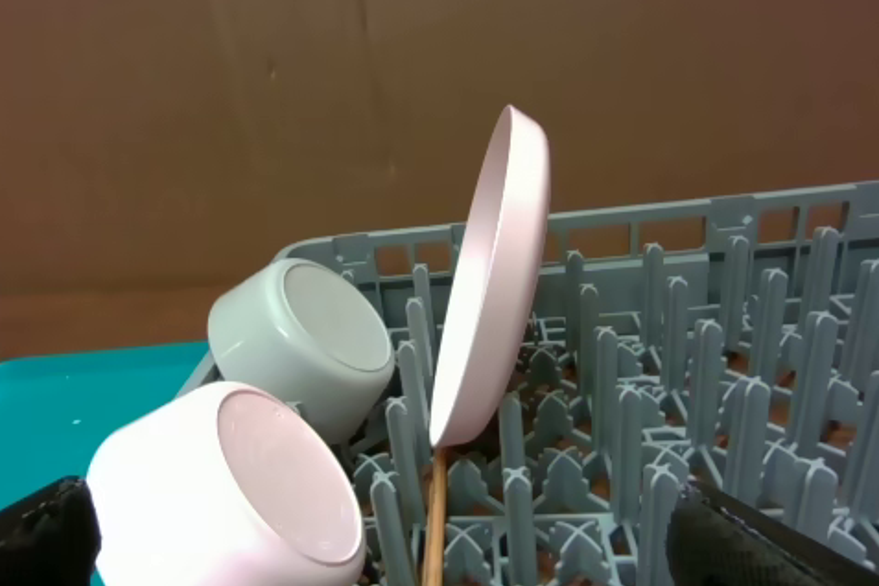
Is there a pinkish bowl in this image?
Yes.
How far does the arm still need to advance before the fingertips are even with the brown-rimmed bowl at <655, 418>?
I'd need a view that shows the brown-rimmed bowl, and this one doesn't.
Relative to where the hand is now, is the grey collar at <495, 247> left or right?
I can't find the grey collar in this picture.
